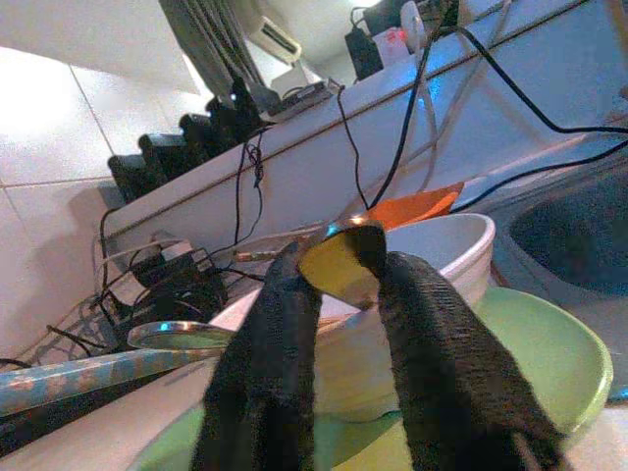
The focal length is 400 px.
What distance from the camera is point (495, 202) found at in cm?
52.3

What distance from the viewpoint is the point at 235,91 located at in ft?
2.210

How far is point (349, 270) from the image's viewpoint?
0.313 feet

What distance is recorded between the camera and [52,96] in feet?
2.593

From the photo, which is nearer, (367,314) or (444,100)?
(367,314)

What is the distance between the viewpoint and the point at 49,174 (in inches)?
28.43

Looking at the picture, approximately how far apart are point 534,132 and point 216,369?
58.8 centimetres

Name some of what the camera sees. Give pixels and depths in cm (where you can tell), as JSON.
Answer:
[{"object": "shiny spoon", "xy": [340, 263], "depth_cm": 9.0}, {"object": "back wall", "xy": [124, 103]}]

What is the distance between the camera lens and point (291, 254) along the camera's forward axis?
0.095 meters

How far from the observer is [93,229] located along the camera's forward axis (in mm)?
764

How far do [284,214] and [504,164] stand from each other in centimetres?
34.0

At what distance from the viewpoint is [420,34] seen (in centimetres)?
53.9

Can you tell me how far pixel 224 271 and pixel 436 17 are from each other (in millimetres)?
500

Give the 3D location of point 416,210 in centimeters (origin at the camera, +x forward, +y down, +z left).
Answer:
(46.3, -3.4, -12.1)

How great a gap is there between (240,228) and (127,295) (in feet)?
0.678

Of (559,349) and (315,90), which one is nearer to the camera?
(559,349)

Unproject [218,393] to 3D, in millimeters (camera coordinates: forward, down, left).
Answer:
(63, 24, 15)

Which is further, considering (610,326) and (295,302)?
(610,326)
